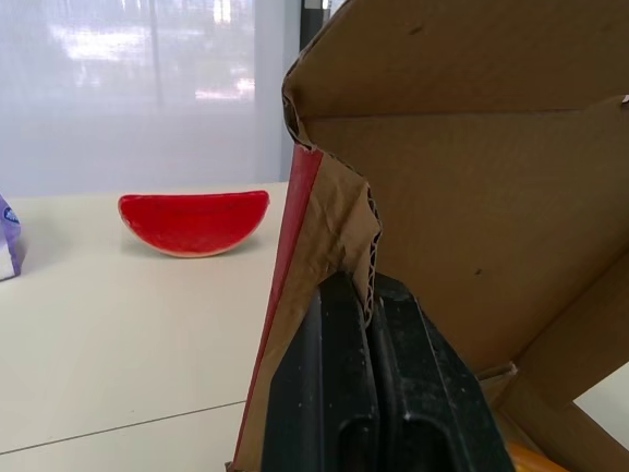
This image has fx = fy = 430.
**Question:** Work out how far the spot at column 523, row 40 is from the spot at column 295, row 115. Answer in cm. Round it.
**Answer:** 5 centimeters

**Question:** From the camera, how far is the spot at column 295, row 115 in cm? Round it.
**Answer:** 8 centimeters

**Question:** Roughly how far is the spot at column 510, row 124 from the spot at column 532, row 55 in the actual scene in cm? Round it.
**Answer:** 3 centimeters

**Question:** the depth at the spot at column 510, row 124 in cm? Round it.
**Answer:** 12 centimeters

